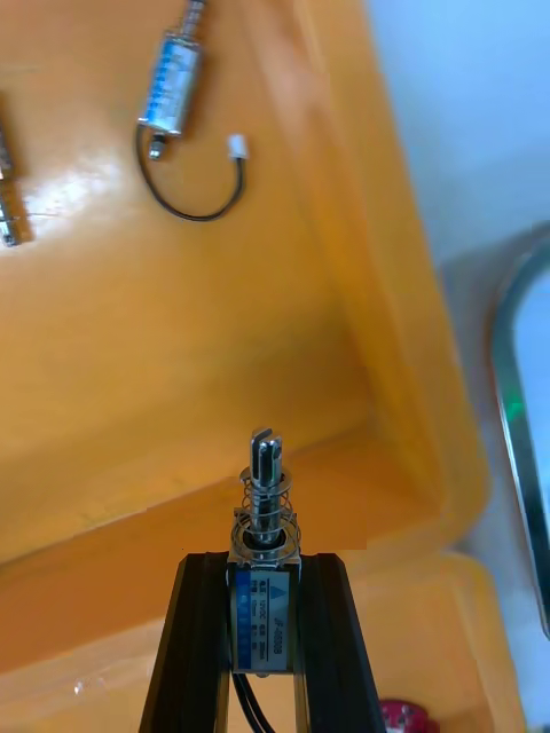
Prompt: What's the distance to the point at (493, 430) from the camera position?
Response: Roughly 23.4 cm from the viewpoint.

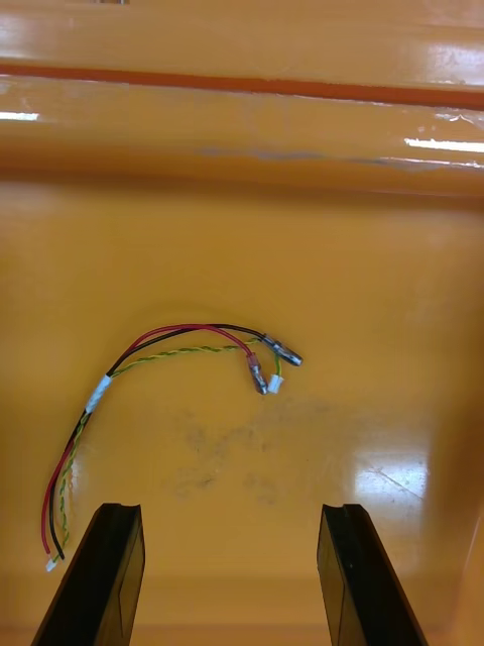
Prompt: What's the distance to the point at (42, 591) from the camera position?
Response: Roughly 23.5 cm from the viewpoint.

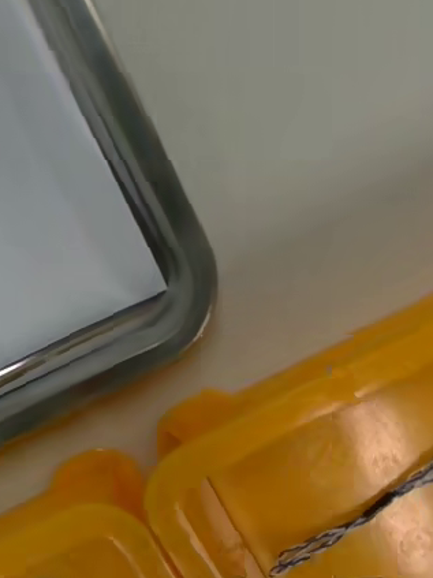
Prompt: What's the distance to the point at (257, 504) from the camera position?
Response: Roughly 27.7 cm from the viewpoint.

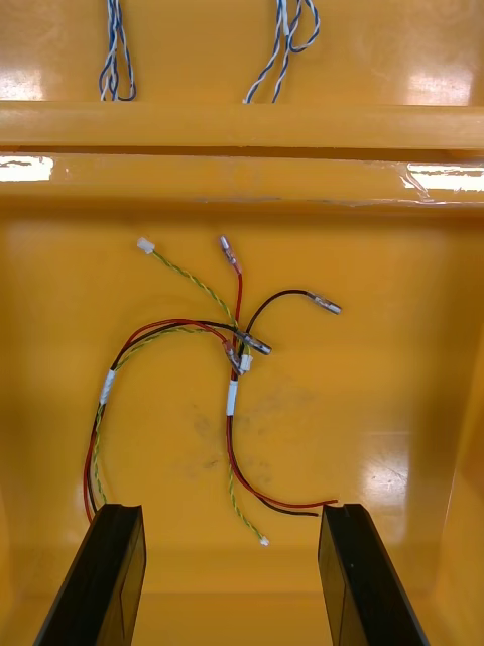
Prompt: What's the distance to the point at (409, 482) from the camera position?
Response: Roughly 26.3 cm from the viewpoint.

